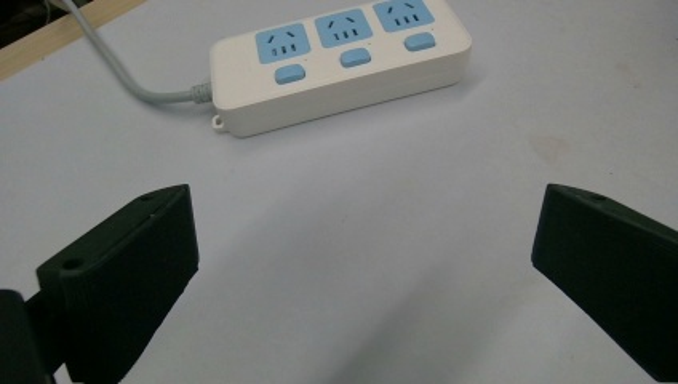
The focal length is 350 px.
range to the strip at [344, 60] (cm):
21.4
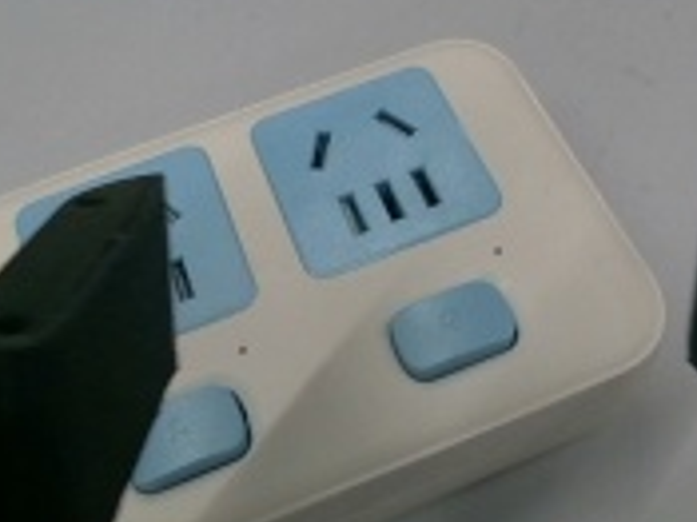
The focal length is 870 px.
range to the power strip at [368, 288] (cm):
13.7
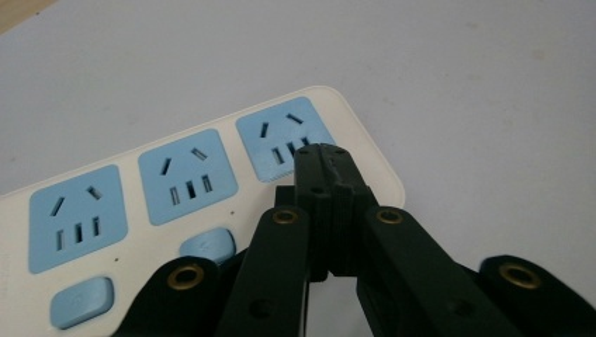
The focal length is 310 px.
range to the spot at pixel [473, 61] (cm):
17.8
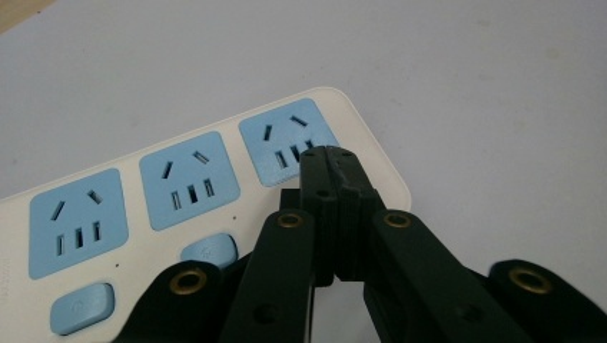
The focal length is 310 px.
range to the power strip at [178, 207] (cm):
11.4
